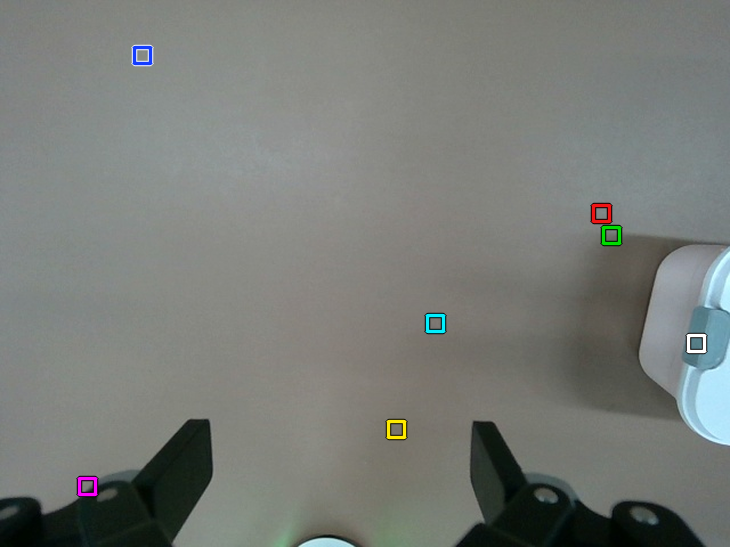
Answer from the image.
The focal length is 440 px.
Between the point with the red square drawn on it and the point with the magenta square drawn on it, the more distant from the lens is the point with the magenta square drawn on it.
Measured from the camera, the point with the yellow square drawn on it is 66 cm away.
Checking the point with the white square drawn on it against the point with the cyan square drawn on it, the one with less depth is the point with the white square drawn on it.
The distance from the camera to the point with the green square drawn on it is 60 cm.
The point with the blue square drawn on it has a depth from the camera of 59 cm.
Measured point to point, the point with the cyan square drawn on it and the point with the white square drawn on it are 30 cm apart.
